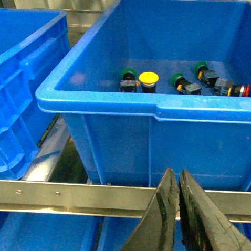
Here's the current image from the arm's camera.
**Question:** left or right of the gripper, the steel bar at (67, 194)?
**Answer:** For alignment with the steel bar at (67, 194), the direction of travel is left.

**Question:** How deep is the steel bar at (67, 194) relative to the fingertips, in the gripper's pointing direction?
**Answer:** In the pointing direction, the distance still to close between the jaws and the steel bar at (67, 194) is 12.9 cm.

